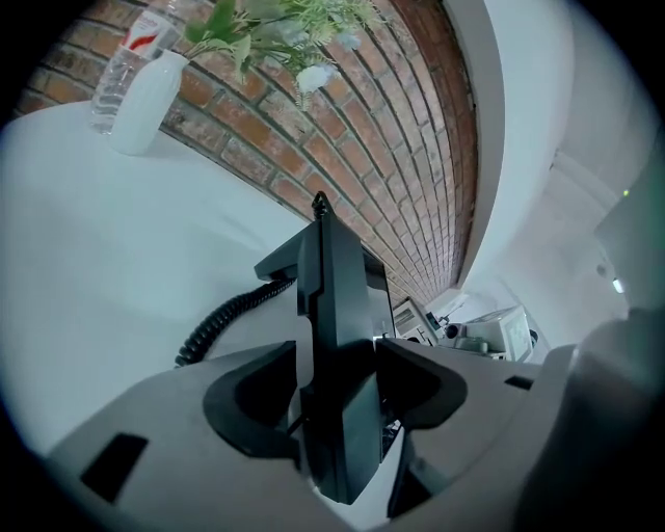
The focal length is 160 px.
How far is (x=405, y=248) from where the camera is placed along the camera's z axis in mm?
768

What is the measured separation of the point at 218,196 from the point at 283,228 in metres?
0.133

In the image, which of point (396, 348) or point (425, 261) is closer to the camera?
point (396, 348)

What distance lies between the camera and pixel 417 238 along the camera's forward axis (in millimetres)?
737

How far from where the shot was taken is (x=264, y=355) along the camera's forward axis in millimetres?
66

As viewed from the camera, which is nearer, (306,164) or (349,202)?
(306,164)

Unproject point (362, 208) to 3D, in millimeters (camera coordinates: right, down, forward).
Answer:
(91, -180, 478)

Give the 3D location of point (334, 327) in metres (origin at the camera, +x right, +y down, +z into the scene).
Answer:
(0.000, 0.037, 0.088)

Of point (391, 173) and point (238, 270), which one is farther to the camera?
point (391, 173)

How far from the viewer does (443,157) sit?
0.425 metres

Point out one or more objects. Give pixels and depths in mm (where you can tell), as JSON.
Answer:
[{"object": "coiled cord", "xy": [224, 317]}, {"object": "desk telephone", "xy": [335, 313], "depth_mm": 82}]

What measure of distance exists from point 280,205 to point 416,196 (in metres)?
0.485

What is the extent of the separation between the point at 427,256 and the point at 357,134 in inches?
35.22

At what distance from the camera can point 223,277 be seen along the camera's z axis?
13.1cm

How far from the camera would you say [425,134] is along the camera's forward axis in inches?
13.67

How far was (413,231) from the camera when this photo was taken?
2.230 ft

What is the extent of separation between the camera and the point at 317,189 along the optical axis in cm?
37.9

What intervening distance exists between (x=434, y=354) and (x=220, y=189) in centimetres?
31.8
